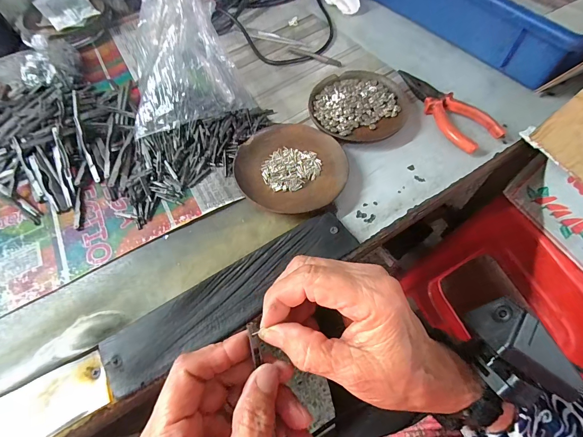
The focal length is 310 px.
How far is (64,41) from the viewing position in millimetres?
423

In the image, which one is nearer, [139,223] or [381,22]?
[139,223]

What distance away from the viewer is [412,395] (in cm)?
16.5

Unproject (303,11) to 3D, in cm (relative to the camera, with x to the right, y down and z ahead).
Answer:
(2.0, -33.3, 49.7)

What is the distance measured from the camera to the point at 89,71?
43.8cm

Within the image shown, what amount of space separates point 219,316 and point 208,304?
0.014m

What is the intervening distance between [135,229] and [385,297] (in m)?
0.253

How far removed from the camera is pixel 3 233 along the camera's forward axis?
31.3 centimetres

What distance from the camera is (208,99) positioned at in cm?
34.8

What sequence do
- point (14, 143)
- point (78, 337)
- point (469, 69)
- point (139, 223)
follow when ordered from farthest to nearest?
1. point (469, 69)
2. point (14, 143)
3. point (139, 223)
4. point (78, 337)

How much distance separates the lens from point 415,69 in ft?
1.373

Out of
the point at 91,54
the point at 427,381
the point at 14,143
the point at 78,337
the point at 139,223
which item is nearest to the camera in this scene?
the point at 427,381

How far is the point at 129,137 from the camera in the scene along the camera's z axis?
0.353 m

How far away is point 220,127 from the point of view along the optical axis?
349mm

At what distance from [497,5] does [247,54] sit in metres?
0.315

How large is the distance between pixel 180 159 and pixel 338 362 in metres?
0.269

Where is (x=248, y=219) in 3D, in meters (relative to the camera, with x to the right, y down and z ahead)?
(-0.043, 0.001, 0.308)

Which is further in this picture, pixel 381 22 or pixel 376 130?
pixel 381 22

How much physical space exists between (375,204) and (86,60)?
46.0cm

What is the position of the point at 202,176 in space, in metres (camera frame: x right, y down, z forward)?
(-0.096, -0.045, 0.334)

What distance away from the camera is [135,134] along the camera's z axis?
1.149ft

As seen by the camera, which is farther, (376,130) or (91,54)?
(91,54)
